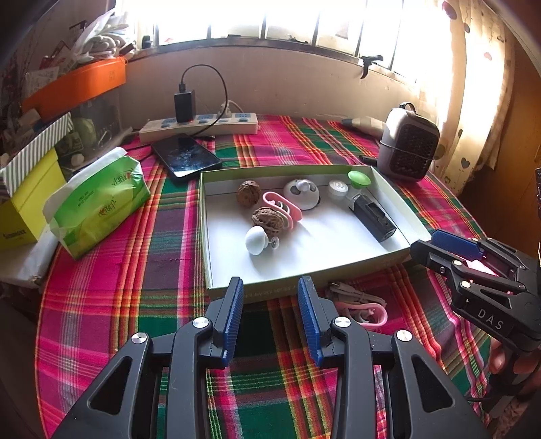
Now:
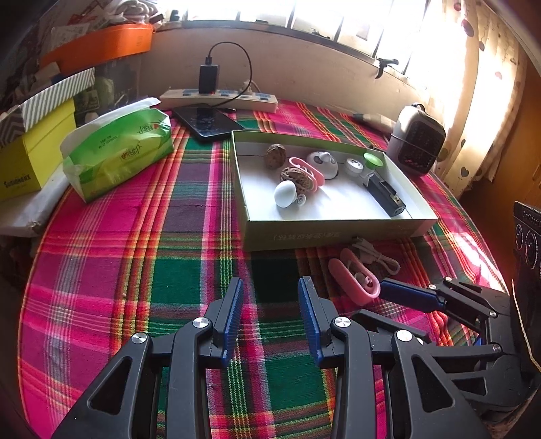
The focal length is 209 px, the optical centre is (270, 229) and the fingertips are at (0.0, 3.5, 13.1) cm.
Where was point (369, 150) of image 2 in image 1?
[356, 165]
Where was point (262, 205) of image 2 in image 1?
[232, 257]
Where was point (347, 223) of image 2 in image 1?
[317, 273]
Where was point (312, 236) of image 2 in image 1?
[280, 290]
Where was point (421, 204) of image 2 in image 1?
[414, 222]
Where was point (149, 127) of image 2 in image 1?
[122, 176]
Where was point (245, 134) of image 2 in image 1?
[216, 174]
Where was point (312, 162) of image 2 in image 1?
[289, 194]
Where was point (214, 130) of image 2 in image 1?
[190, 167]
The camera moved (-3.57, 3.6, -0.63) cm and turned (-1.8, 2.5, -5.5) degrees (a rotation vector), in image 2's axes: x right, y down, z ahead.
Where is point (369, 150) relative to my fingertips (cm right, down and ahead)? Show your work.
Match in image 1: (356, 165)
Lens distortion: too large to triangulate
Depth ≈ 27.6 cm
Right of the camera ≈ 15.2 cm
Down from the camera ≈ -12.2 cm
From the fingertips = (right, down, depth) - fingertips = (15.2, -12.2, 27.6) - (0.0, 3.5, 13.1) = (15.2, -15.7, 14.5) cm
Would closing now pinch that exact spot? no
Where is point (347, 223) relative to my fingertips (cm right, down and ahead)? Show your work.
Match in image 1: (317, 273)
Lens distortion: small
Corrected for the turn = (317, 273) rotated by (1.8, -2.5, 5.5) degrees = (303, 270)
Parallax in y = 270 - 223 = 47 px
Pixels from centre = 270 - 229 = 41 px
Depth = (focal length × move down - pixels from centre × move ahead) / parallax = (209 × 3.6 - 41 × (-0.63)) / 47 = (752.4 - (-25.83)) / 47 = 778.23 / 47 = 16.6 cm
Right of the camera ≈ 6.4 cm
Down from the camera ≈ -0.6 cm
From the fingertips = (right, down, depth) - fingertips = (6.4, -0.6, 16.6) - (0.0, 3.5, 13.1) = (6.4, -4.1, 3.5) cm
Would closing now pinch that exact spot? no
